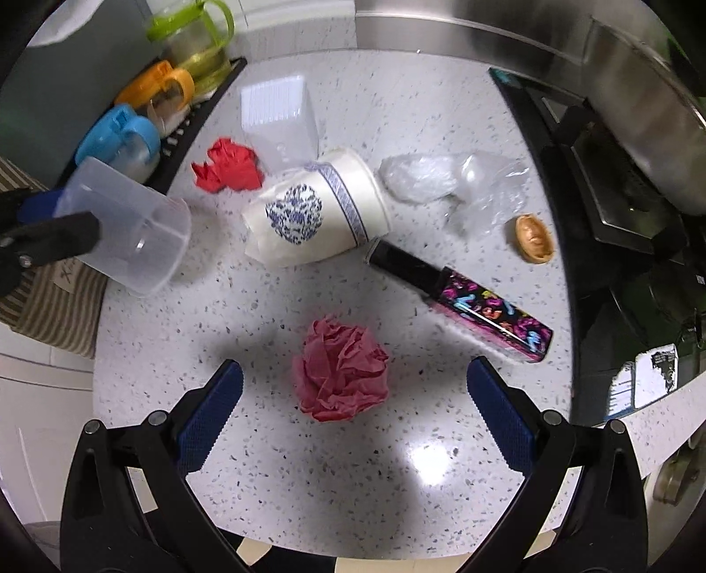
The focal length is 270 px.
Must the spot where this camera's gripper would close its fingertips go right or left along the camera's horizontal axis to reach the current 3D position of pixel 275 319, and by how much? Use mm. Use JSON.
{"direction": "left", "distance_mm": 50}

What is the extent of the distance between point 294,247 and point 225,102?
0.831ft

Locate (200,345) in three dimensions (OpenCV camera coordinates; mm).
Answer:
(-106, 41, 165)

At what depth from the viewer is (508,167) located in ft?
0.384

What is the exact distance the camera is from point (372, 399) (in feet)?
0.407

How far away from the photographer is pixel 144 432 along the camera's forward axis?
54 millimetres

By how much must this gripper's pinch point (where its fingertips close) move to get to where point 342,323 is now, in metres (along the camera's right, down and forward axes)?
(-0.007, -0.014, 0.034)

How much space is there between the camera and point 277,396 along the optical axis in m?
0.152

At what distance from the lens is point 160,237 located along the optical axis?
11.5 cm

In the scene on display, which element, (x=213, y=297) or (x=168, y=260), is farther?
(x=213, y=297)

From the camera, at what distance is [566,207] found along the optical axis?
0.171m

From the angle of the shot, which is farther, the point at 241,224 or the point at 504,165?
the point at 241,224

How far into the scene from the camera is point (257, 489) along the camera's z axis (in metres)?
0.133

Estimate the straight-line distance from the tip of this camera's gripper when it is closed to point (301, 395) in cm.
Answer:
3.3

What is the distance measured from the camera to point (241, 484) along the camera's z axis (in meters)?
0.134

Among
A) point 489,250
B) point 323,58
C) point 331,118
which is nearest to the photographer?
point 489,250

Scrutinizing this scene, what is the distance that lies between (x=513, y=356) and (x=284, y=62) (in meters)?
0.425

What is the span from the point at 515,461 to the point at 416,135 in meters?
0.238

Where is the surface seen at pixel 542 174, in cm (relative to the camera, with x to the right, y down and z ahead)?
(17.1, -10.1, 18.6)

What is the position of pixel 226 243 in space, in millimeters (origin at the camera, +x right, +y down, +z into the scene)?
(-95, -32, 187)

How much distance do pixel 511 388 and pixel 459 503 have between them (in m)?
0.110

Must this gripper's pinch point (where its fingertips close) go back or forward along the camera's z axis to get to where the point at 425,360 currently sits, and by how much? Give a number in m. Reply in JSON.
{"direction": "forward", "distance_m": 0.023}

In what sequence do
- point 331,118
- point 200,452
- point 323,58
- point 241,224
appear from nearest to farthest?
1. point 200,452
2. point 241,224
3. point 331,118
4. point 323,58

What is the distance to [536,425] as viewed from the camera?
0.060 m

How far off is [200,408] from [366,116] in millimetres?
255

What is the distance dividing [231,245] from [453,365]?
0.566 feet

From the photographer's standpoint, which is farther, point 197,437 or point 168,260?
point 168,260
